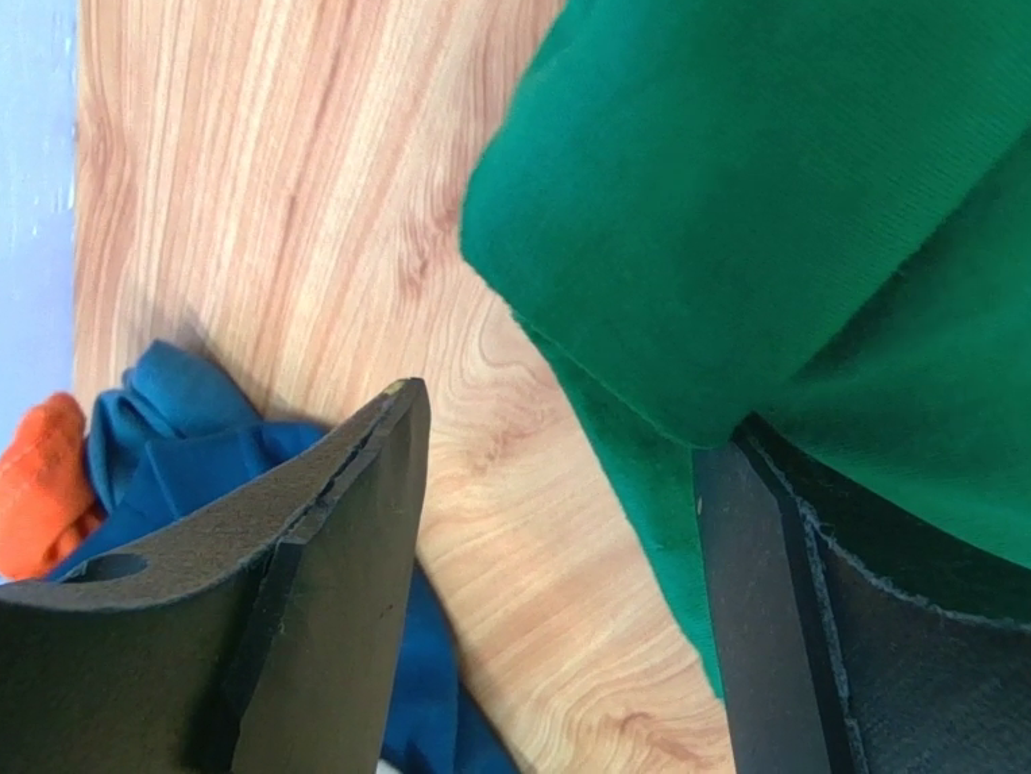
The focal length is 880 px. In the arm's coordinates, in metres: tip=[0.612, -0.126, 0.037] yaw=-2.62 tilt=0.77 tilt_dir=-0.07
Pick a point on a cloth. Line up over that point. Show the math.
Cloth: pixel (948, 191)
Where the gripper would land: (621, 367)
Error right in the picture ≈ 0.052 m
Error up in the picture ≈ 0.050 m
Picture right, in the arm's axes = (cos(yaw), sin(yaw)) = (cos(-2.62), sin(-2.62)) = (-0.867, -0.498)
Picture up, in the arm's axes = (-sin(yaw), cos(yaw)) = (0.498, -0.867)
Move = error right × picture right + error up × picture up = 0.052 × (-0.867, -0.498) + 0.050 × (0.498, -0.867) = (-0.020, -0.069) m
New position = tip + move = (0.612, -0.126) + (-0.020, -0.069) = (0.592, -0.195) m
Distance to move = √((-0.020)² + (-0.069)²) = 0.072 m
Lined up already (within 0.02 m)? 0.072 ≥ 0.02, so no
